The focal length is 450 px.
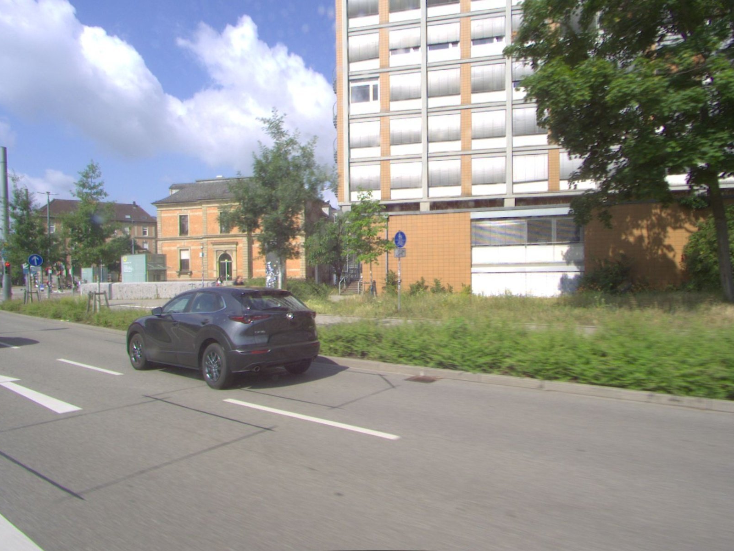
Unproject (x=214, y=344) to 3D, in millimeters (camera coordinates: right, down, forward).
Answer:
(-2392, 1036, 7123)

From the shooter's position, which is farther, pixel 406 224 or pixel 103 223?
pixel 406 224

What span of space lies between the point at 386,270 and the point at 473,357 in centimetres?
1879

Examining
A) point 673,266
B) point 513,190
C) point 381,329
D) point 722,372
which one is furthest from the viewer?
point 513,190

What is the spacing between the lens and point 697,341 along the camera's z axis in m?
6.14

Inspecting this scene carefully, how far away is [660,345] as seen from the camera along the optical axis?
622 cm

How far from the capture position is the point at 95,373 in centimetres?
810

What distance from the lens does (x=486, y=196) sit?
36.4m

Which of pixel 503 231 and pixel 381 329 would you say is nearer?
pixel 381 329

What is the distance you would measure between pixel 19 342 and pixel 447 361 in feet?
38.7

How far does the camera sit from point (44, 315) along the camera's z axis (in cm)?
2090

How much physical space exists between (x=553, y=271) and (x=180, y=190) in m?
50.5

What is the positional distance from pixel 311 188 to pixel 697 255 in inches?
763

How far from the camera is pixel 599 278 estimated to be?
21802mm

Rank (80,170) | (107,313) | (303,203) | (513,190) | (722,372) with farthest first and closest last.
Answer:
(513,190) > (80,170) > (107,313) > (303,203) > (722,372)

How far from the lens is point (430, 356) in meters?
7.84

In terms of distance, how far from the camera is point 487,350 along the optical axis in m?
7.47

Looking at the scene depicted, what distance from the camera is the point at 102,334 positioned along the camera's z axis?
47.4 ft

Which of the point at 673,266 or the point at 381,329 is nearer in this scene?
the point at 381,329

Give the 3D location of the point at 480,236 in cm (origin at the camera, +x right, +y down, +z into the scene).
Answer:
(708, -231, 2792)

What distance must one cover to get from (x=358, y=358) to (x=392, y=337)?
2.86ft

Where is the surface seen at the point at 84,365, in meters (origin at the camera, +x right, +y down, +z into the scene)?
(-5.46, 1.66, 8.80)

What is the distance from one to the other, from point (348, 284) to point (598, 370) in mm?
30761
